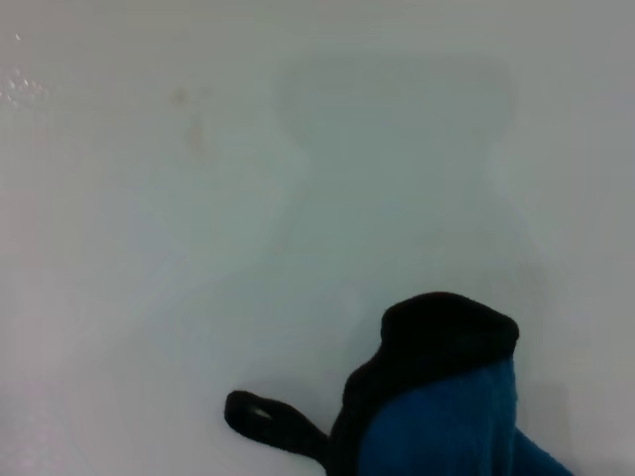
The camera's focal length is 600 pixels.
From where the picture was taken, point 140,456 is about 20 cm away.
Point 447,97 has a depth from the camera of 22 cm.
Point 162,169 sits 21 cm from the camera.
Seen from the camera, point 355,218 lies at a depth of 22 cm.
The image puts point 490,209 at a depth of 22 cm.
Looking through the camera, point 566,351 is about 22 cm away.
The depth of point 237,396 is 20 cm.
